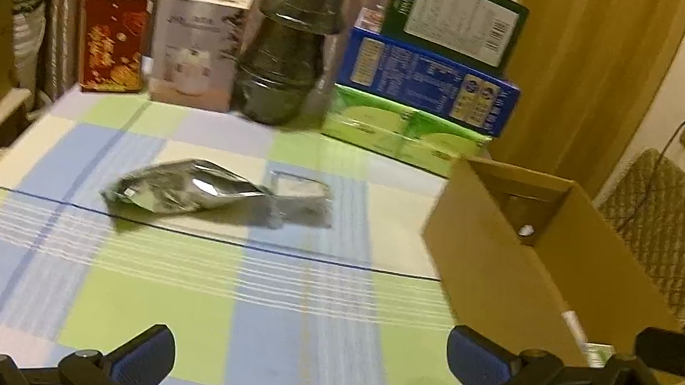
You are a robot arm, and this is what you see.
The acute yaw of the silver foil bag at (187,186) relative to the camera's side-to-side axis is 21 deg.
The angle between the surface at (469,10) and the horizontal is 90 deg.
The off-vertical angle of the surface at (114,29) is 4 deg.
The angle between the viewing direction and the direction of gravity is 56 deg.
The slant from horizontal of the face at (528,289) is 87 deg.
